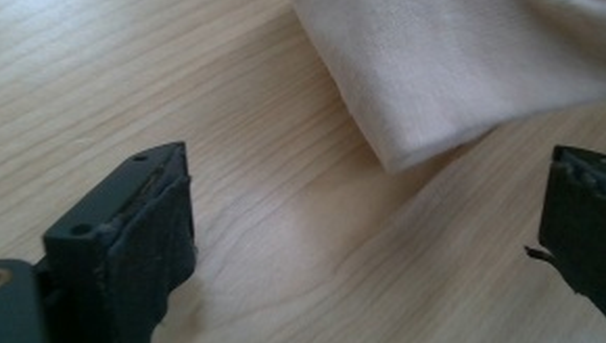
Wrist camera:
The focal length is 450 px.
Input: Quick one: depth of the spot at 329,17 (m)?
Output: 0.107 m.
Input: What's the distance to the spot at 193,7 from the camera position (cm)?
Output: 15.1 cm.
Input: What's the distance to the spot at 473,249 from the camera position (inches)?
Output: 4.7 in.
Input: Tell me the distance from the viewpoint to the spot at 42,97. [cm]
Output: 12.4 cm.
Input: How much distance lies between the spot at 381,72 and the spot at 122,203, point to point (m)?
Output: 0.064 m.
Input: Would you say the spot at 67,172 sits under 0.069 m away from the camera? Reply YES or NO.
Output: NO.
